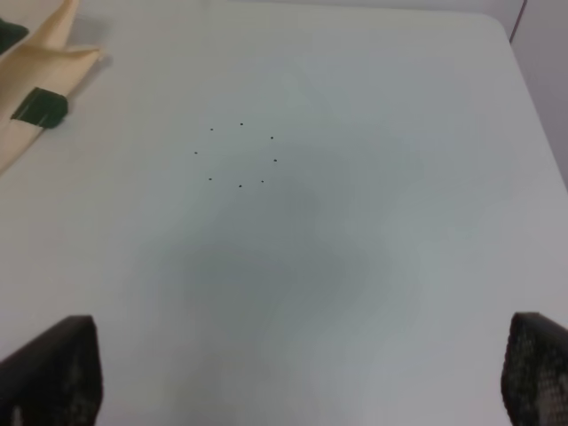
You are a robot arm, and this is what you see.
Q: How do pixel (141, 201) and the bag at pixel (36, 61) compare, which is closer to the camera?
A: pixel (141, 201)
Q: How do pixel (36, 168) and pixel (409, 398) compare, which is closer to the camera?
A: pixel (409, 398)
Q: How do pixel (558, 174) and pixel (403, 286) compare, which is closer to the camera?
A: pixel (403, 286)
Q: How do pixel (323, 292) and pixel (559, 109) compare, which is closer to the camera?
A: pixel (323, 292)
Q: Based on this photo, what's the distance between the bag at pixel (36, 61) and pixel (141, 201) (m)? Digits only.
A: 0.230
